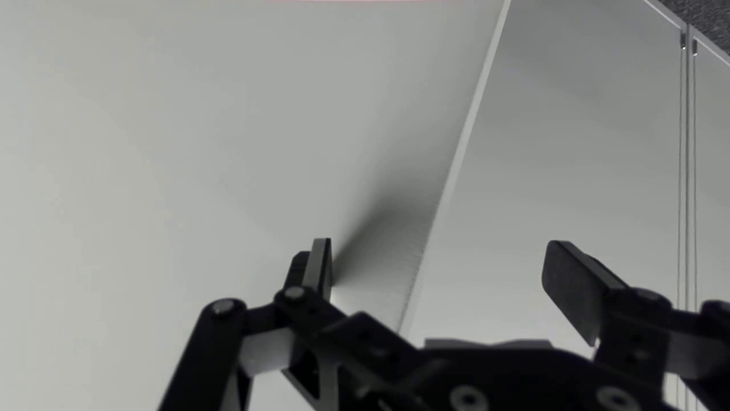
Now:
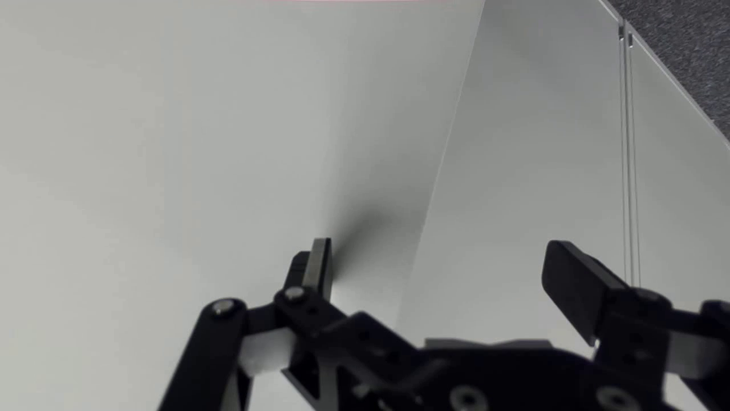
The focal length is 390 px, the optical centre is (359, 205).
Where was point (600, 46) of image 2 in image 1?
[656, 59]
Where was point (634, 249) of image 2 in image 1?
[690, 270]
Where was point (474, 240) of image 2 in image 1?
[512, 274]
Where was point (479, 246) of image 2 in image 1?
[517, 280]
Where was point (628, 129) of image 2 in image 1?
[688, 144]
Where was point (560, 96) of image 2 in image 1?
[606, 122]
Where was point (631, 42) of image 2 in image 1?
[695, 49]
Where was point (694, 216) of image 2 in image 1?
out of view
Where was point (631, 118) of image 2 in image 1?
[693, 131]
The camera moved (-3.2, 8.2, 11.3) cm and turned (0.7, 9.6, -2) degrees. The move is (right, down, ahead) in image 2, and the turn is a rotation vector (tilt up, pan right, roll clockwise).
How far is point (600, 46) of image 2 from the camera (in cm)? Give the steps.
Match in image 1: (656, 59)
Lens distortion: small
With the camera's turn undone = (656, 59) rotated by (-0.7, -9.6, 2) degrees = (567, 87)
Parallax in y = 87 - 46 = 41 px
Pixels from centre = 87 - 205 = -118 px
Depth = (focal length * move down - pixels from centre * move ahead) / parallax = (390 * 8.2 - (-118) * 11.3) / 41 = (3198 - (-1333.4)) / 41 = 4531.4 / 41 = 110.5 cm
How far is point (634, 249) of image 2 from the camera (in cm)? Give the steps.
Match in image 1: (690, 270)
Lens distortion: small
With the camera's turn undone = (690, 270) rotated by (-0.7, -9.6, 2) degrees = (589, 276)
Parallax in x = 589 - 634 = -45 px
Pixels from centre = 589 - 359 = 230 px
Depth = (focal length * move right - pixels from centre * move ahead) / parallax = (390 * (-3.2) - 230 * 11.3) / (-45) = (-1248 - 2599) / (-45) = -3847 / (-45) = 85.5 cm
